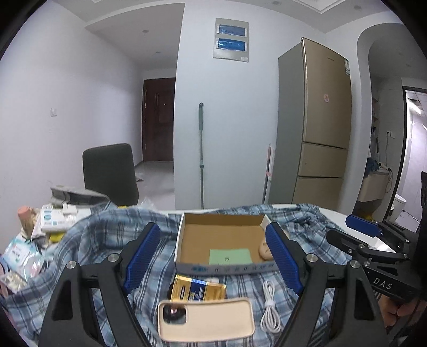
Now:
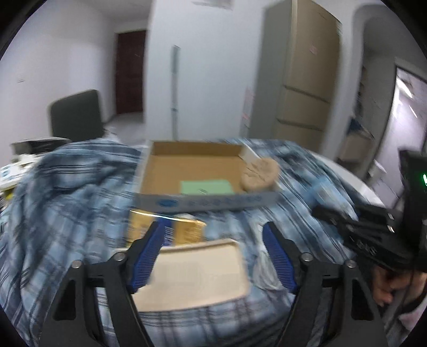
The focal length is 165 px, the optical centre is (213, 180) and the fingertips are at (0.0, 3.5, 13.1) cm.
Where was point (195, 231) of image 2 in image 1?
[221, 293]
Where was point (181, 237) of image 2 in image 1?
[210, 296]
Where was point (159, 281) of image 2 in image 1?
[190, 324]
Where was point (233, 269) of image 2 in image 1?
[245, 317]
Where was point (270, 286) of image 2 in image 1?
[271, 331]
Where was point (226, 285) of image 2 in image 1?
[239, 328]
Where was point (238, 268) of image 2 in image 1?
[249, 317]
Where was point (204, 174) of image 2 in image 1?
[229, 243]
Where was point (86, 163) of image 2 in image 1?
[129, 229]
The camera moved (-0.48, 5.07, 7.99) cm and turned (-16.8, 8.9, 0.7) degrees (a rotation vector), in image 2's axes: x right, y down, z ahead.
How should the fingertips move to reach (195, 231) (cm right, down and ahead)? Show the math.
In image 1: (221, 293)
Lens distortion: too large to triangulate
Estimated depth ~ 18.6 cm
Right of the camera ~ -2.1 cm
Down from the camera ~ 6.0 cm
From the fingertips = (right, down, depth) - fingertips = (-2.1, 6.0, 18.6) - (0.0, 3.5, 13.1) = (-2.1, 2.5, 5.5) cm
Between the fingers? no
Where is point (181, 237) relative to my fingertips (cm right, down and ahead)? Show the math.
In image 1: (210, 296)
Lens distortion: too large to triangulate
Estimated depth ~ 18.1 cm
Right of the camera ~ -3.7 cm
Down from the camera ~ 6.7 cm
From the fingertips = (right, down, depth) - fingertips = (-3.7, 6.7, 18.1) - (0.0, 3.5, 13.1) = (-3.7, 3.2, 5.0) cm
Between the fingers? no
